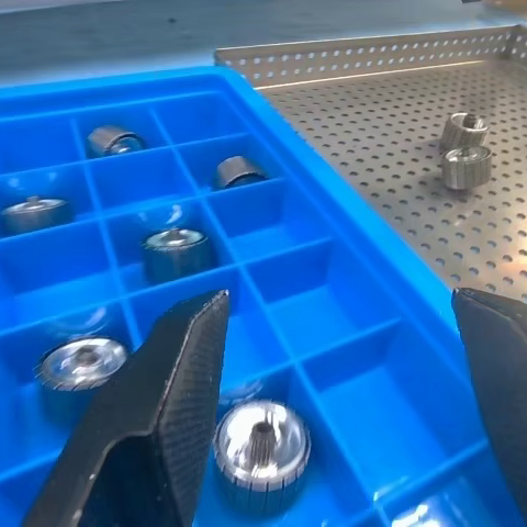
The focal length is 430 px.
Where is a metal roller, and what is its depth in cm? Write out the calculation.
Location: (464, 165)
Opposite edges: (443, 170), (491, 166)
Size in the image = √((491 − 443)² + (170 − 166)²) = 48 px
Physical size ≈ 3.5 cm
Distance from the camera = focal length × physical size / size in the image = 430 × 3.5 / 48 = 31.4 cm
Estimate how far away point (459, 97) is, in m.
0.462
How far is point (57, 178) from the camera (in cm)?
23.9
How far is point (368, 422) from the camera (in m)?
0.174
